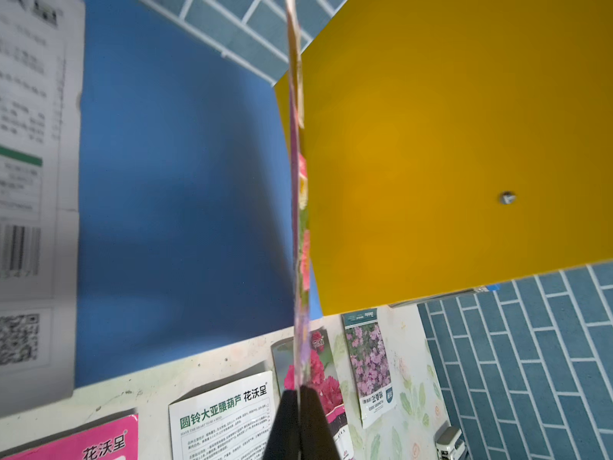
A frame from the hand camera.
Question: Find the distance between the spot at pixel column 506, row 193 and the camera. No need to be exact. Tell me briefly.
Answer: 13 cm.

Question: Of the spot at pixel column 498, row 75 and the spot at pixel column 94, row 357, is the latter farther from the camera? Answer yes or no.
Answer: No

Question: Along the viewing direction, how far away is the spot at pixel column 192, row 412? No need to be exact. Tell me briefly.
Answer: 23 cm, roughly.

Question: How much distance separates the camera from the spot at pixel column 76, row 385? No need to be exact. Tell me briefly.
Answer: 9 cm, roughly.

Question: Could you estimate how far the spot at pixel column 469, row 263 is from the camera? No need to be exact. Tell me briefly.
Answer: The spot at pixel column 469, row 263 sits about 14 cm away.

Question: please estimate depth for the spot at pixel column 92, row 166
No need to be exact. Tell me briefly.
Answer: I'd estimate 12 cm.

